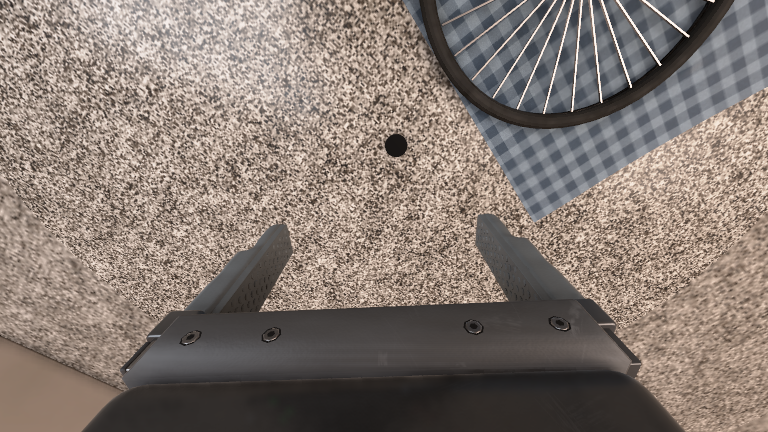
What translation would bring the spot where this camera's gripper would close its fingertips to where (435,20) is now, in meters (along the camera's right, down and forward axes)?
(0.104, -0.403, 0.385)

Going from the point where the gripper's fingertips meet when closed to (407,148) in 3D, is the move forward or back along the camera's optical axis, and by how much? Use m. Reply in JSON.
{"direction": "forward", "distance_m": 0.523}

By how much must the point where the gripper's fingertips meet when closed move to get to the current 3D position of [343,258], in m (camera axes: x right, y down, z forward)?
(-0.121, 0.117, 0.658)

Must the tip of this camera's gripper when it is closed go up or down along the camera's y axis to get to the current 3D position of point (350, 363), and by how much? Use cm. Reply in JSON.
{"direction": "down", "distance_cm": 2.2}

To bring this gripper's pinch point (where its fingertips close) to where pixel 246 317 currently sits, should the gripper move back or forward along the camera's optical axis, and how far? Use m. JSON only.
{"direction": "back", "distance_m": 0.089}

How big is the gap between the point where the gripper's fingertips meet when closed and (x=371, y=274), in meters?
0.701

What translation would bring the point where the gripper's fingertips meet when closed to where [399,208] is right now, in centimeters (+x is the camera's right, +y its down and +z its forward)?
(4.4, -3.1, 58.9)

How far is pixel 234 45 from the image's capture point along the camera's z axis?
0.603 m

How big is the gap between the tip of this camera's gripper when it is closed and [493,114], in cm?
57.5

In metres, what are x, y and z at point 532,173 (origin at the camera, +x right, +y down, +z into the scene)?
(0.384, -0.110, 0.706)

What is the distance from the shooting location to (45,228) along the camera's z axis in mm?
799

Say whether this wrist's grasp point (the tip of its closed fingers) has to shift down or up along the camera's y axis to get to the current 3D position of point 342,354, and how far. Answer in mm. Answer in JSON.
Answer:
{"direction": "down", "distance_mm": 21}

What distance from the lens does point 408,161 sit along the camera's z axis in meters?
0.700

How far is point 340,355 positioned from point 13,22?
1.058 m

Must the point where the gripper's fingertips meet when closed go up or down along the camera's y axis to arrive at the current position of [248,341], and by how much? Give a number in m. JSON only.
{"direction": "down", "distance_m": 0.020}

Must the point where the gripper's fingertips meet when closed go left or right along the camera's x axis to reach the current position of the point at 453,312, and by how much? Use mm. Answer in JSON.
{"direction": "right", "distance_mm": 19}

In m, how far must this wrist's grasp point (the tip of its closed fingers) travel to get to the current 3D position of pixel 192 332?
0.107

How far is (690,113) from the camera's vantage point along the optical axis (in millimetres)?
641

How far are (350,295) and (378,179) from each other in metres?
0.396

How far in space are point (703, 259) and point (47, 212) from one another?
189.8 centimetres
